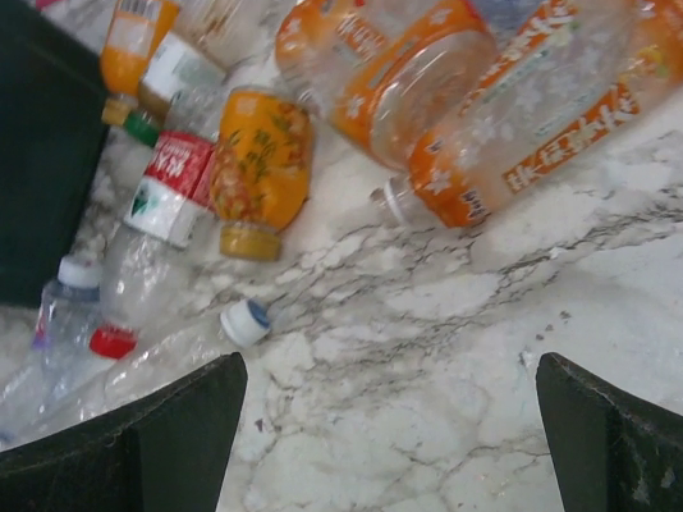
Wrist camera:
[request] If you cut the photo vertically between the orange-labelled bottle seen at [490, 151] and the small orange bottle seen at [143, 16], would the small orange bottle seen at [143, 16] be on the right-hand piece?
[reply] no
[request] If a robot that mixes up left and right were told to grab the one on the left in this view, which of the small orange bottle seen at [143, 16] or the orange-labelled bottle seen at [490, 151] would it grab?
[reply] the orange-labelled bottle
